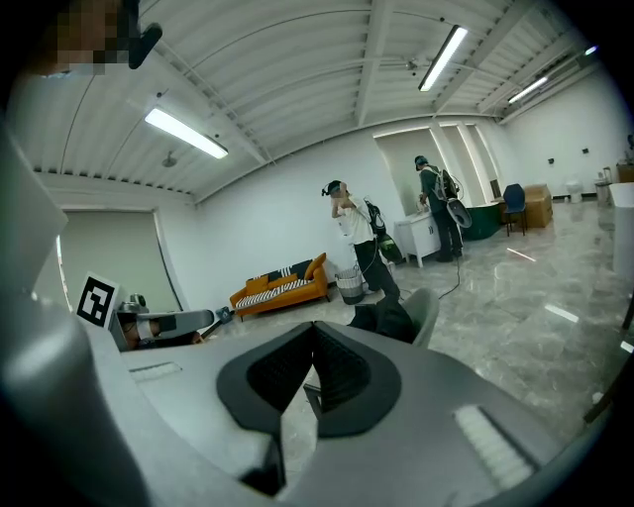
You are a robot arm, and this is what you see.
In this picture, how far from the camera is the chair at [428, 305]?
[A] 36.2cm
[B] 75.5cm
A
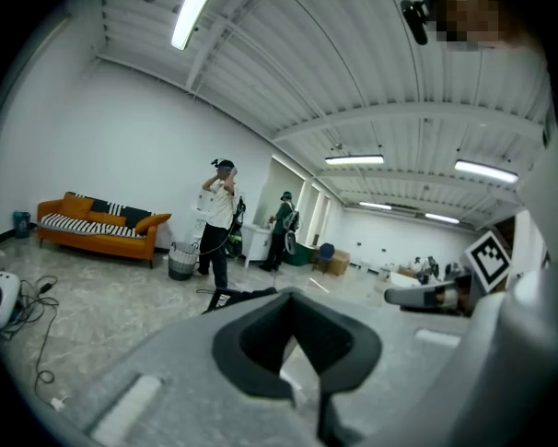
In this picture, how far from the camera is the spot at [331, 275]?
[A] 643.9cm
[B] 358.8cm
B
